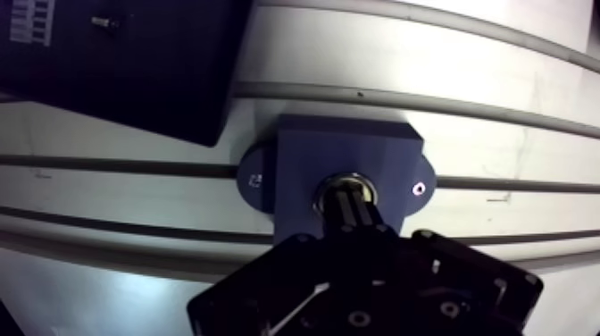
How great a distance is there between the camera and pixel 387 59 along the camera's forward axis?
169 mm

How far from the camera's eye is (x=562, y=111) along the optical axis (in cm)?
17.8

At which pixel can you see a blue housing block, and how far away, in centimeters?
(304, 152), 16.8 centimeters

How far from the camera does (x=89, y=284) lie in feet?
0.772

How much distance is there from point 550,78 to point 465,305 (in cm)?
17.8

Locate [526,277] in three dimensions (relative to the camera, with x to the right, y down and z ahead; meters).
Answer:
(0.085, 0.038, 0.096)

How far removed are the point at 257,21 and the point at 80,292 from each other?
0.832 ft

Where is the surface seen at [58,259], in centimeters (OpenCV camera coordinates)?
(-18.4, 7.1, 22.4)

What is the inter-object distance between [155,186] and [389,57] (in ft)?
0.522

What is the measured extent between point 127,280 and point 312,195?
15.9 cm

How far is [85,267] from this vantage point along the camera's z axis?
226 millimetres

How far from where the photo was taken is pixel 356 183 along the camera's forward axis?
17.3 cm

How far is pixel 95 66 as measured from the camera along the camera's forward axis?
16.2 centimetres

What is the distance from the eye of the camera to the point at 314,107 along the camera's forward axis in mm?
183

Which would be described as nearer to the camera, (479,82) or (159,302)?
(479,82)

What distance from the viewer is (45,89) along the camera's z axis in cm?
15.9

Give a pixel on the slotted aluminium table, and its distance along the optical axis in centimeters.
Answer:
(500, 97), 17.7 centimeters

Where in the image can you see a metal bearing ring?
(332, 182)

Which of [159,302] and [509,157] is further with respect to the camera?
[159,302]

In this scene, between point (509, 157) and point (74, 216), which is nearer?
point (509, 157)
